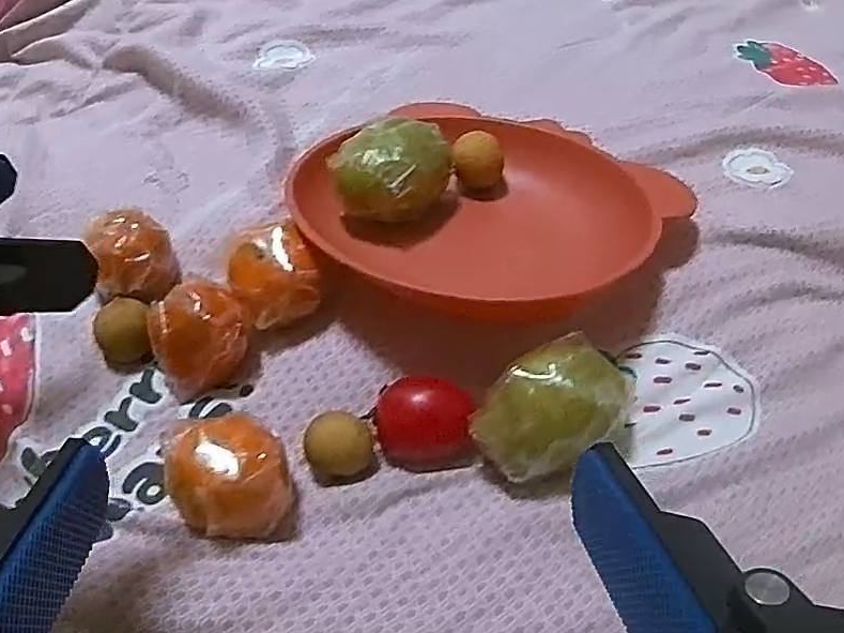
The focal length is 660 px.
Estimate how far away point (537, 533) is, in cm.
18.2
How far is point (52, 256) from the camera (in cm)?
14.7
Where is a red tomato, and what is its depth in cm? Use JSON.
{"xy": [427, 421], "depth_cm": 20.8}
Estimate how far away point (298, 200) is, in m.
0.274
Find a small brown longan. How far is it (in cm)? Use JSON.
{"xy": [477, 159], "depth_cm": 28.7}
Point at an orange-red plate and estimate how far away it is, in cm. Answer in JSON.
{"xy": [550, 237], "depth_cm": 26.3}
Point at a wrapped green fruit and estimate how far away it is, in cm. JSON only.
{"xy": [392, 169], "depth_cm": 26.3}
